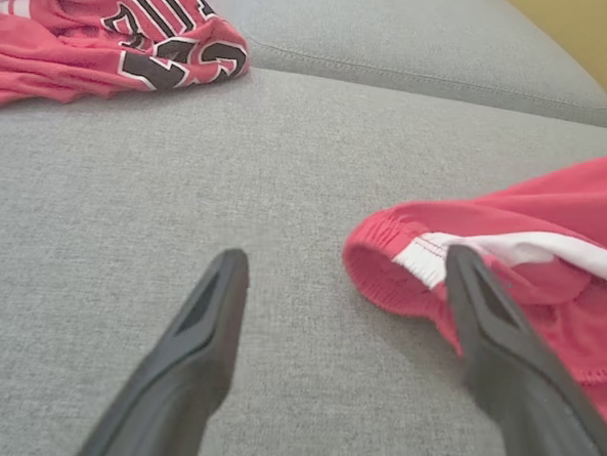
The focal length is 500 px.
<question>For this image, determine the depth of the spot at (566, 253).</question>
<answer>20.1 cm.</answer>
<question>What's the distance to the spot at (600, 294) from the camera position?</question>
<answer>21.2 cm.</answer>
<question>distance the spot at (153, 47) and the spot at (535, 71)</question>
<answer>51.7 cm.</answer>
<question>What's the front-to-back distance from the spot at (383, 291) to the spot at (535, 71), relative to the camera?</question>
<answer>42.3 cm.</answer>
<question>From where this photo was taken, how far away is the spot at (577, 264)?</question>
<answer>20.3 cm.</answer>
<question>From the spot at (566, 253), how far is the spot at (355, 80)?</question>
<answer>43.5 cm.</answer>
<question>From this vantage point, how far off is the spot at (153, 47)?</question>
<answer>33.8 cm.</answer>
